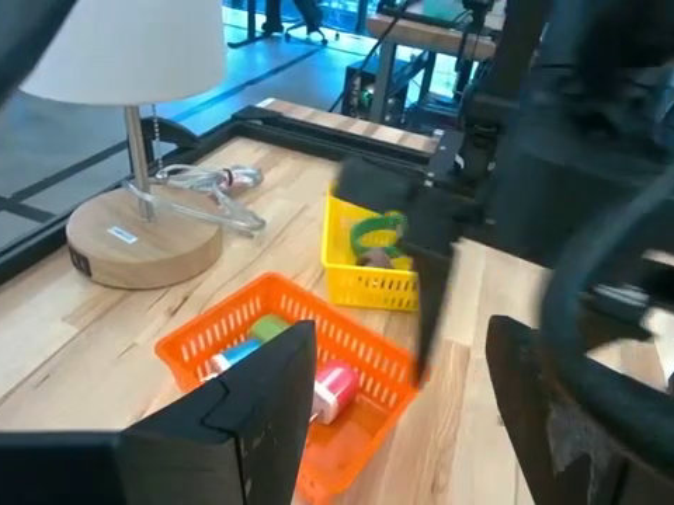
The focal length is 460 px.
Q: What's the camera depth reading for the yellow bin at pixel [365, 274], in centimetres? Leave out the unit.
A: 40
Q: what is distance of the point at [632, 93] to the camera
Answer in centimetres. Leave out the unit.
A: 17
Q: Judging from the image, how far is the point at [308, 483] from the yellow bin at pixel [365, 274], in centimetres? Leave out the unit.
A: 19
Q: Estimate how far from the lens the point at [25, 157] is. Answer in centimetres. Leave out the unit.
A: 239
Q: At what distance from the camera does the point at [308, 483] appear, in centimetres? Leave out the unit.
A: 26
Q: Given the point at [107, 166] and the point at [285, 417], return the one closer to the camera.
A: point at [285, 417]
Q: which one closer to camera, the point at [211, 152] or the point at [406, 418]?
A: point at [406, 418]
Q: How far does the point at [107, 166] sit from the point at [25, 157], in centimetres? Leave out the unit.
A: 40
